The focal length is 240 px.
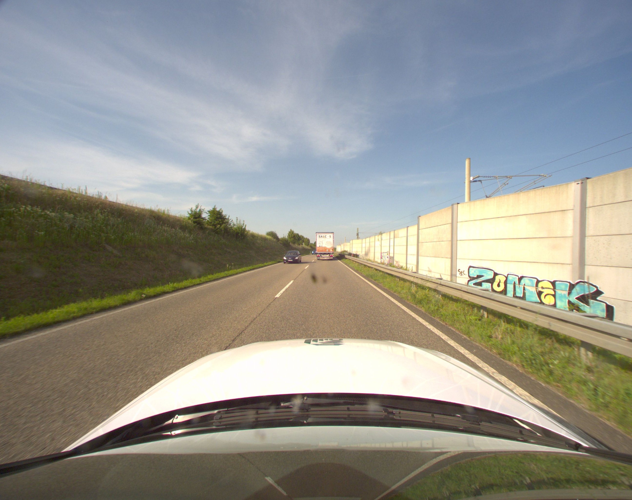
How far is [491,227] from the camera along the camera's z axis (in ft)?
37.7

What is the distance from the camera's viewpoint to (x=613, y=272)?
7556mm

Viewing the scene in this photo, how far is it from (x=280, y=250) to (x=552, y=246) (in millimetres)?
48709

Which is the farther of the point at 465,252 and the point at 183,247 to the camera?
the point at 183,247

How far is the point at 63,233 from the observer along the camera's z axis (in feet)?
34.6

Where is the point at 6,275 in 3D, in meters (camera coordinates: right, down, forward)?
(-9.52, 0.80, 7.17)

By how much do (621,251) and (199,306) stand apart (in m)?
12.8

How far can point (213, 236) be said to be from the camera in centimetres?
2697

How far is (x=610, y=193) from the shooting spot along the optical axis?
7.70 metres

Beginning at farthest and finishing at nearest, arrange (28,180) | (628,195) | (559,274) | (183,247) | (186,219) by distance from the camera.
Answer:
(186,219)
(183,247)
(28,180)
(559,274)
(628,195)

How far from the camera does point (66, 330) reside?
14.4 feet

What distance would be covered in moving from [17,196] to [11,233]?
3.40m

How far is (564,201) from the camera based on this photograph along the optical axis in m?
9.02

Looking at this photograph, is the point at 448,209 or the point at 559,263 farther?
the point at 448,209

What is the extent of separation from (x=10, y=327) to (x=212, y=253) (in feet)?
57.3

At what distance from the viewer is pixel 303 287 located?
945 centimetres

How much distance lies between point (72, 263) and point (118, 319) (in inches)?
278

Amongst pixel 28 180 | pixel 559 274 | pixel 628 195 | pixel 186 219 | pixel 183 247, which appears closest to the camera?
pixel 628 195

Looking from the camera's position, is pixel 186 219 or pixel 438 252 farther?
pixel 186 219

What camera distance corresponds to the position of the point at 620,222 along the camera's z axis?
7.39 meters

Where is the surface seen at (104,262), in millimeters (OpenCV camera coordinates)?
(-9765, 604, 10687)

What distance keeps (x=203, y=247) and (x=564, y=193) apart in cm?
2354

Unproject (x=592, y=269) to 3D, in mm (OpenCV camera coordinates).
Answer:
(9384, 724, 8166)
